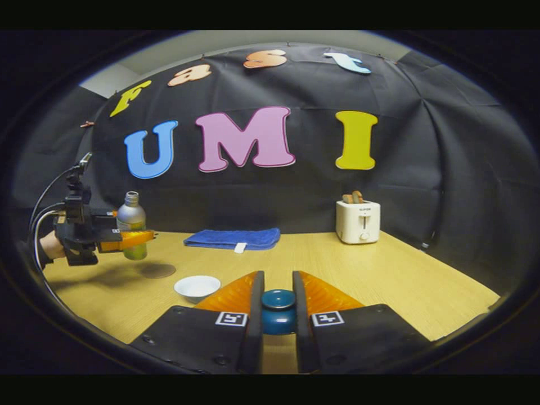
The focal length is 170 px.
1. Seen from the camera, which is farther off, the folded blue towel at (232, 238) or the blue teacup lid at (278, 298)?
I'd go with the folded blue towel.
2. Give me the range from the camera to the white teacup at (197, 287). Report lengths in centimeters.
About 25.6 cm from the camera.
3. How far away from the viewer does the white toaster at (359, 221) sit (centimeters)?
45.1 cm, roughly.
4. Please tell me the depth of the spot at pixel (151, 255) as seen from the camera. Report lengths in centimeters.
Its depth is about 44.0 cm.
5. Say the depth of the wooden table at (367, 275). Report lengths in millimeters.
That's 285 mm.
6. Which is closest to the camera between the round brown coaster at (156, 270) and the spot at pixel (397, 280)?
The spot at pixel (397, 280) is closest.
